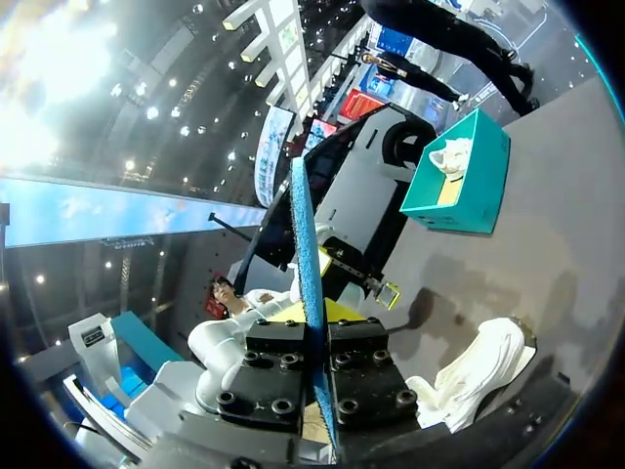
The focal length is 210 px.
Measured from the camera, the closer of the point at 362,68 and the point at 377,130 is the point at 377,130.
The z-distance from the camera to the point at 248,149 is 6.29 m.
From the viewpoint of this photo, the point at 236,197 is 6.66 m away.
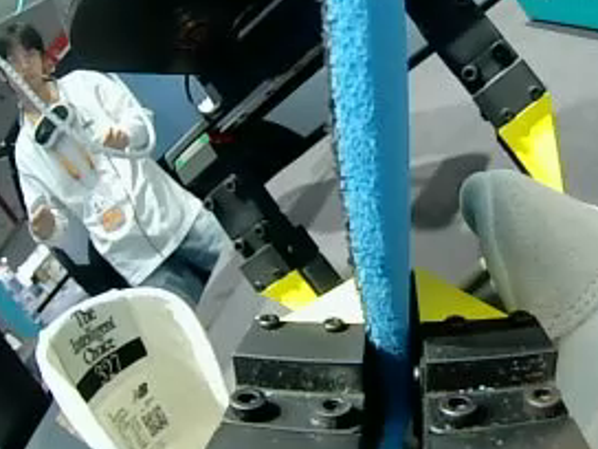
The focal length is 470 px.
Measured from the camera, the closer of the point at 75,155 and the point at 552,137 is the point at 552,137.
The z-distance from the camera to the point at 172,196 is 1.49 m.
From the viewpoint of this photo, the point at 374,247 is 0.08 m away.
